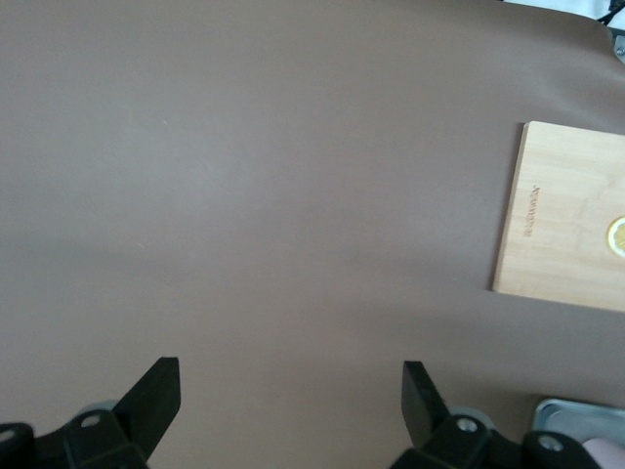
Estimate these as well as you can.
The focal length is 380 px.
How far is the board at (562, 220) from me, looking through this camera?
Around 20.6 inches.
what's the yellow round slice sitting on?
a light wooden board
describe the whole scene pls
A mostly bare grey-brown surface with a light wooden board at the right edge, and a lemon-like slice on it partly cut off by the frame. Two black gripper fingers come in from the bottom, and a pale tray-like item with something pinkish in it is partly visible in the lower right corner. A bit of white and dark equipment shows in the top right corner.
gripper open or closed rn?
It's open, with the two black fingers well apart.
Does the spot at pixel (458, 434) lie farther from the camera than the spot at pixel (484, 101)? Reply YES or NO.
NO.
Calculate the distance from the spot at pixel (484, 101) to the board at (562, 220).
Around 7.8 inches.
camera to the scale at (571, 415) distance pls
Around 20.4 inches.
